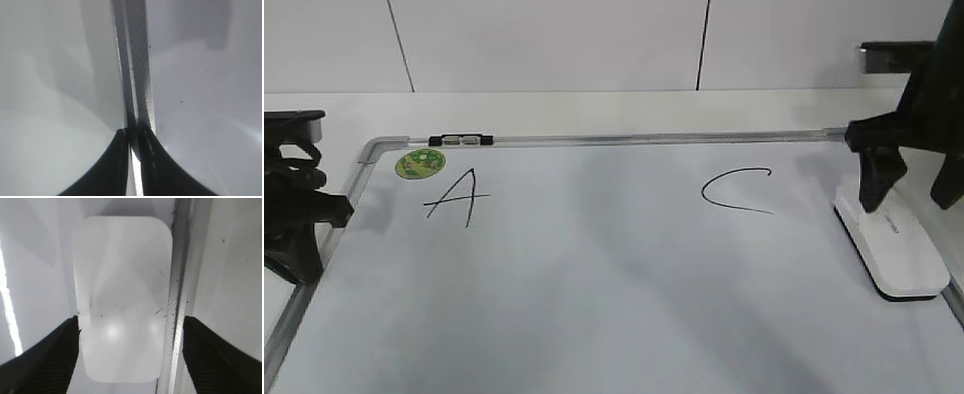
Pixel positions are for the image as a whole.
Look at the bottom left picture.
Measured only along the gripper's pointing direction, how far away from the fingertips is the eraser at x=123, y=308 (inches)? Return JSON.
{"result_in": 0.6}
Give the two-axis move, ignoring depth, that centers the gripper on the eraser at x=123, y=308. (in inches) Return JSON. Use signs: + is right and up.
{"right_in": -0.2, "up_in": 0.2}
